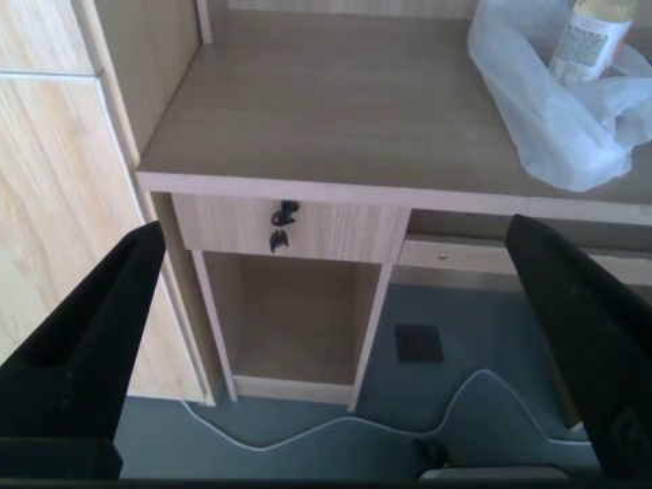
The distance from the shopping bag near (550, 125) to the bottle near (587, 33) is 5.5 inches.
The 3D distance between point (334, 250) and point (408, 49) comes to 14.1 inches.
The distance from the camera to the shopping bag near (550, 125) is 19.7 inches.
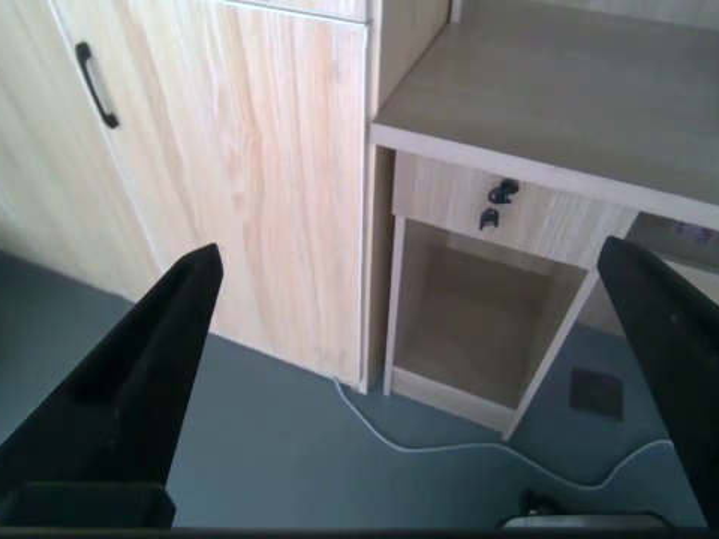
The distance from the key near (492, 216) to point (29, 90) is 29.2 inches.
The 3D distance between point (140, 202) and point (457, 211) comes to 22.7 inches.
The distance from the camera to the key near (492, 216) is 23.7 inches.
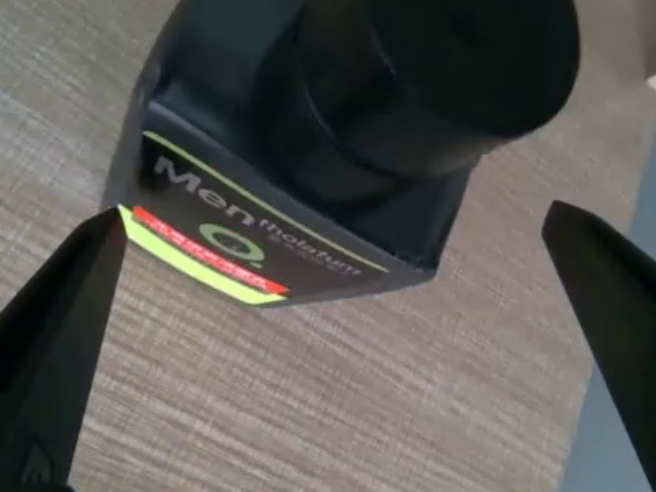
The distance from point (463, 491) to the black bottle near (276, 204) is 6.9 inches.
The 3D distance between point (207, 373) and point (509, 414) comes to 5.2 inches.
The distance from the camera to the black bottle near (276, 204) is 3.5 inches.
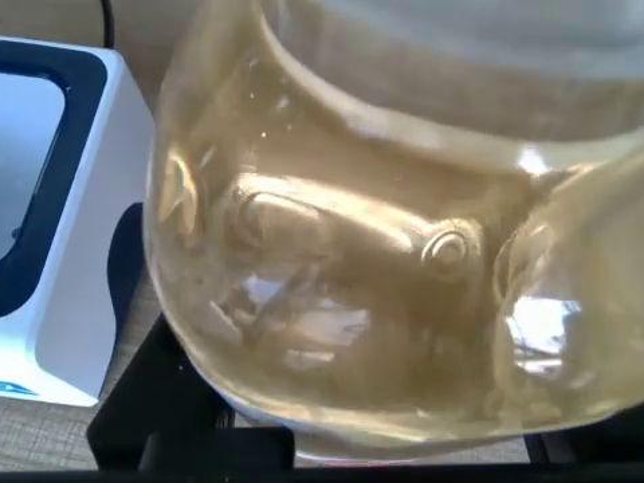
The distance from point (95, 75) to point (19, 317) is 3.2 inches.
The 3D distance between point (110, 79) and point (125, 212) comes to 1.8 inches.
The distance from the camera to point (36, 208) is 5.0 inches.
